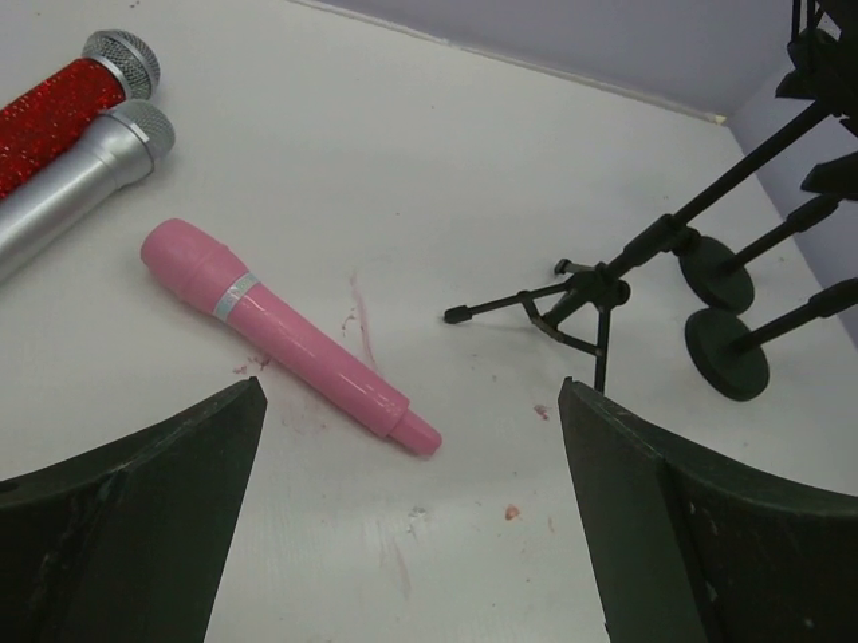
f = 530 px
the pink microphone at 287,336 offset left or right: left: 8.9cm
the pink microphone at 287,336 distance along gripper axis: 13.7cm
